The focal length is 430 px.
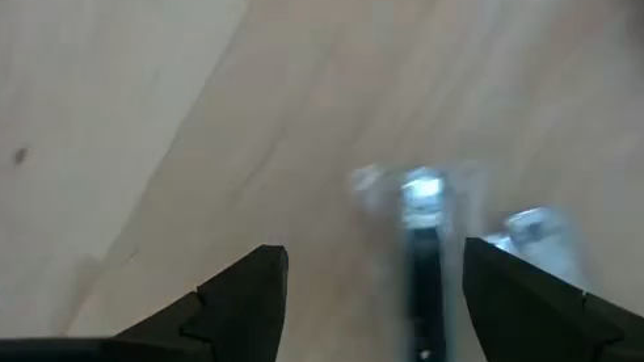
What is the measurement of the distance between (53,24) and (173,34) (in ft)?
0.12

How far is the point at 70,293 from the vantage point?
127 millimetres

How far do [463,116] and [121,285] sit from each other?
0.11 m

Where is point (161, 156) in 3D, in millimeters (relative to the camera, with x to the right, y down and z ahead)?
(-47, -7, 126)

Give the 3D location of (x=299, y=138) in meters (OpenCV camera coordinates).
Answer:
(-0.006, -0.012, 0.124)

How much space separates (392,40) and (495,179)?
0.05 meters

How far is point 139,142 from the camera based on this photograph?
126mm

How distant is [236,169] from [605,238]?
0.356 feet

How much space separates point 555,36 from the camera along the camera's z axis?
0.396ft

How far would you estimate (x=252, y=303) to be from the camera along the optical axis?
7.5cm

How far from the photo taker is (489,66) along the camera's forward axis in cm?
12.2

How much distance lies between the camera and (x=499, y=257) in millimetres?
91

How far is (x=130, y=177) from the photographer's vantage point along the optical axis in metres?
0.13

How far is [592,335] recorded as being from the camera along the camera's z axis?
59 millimetres

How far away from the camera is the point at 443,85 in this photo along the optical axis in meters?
0.12

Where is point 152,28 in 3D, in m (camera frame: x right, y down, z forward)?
(-0.050, -0.045, 0.126)

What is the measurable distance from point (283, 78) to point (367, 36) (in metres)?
0.03

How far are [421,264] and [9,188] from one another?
124mm
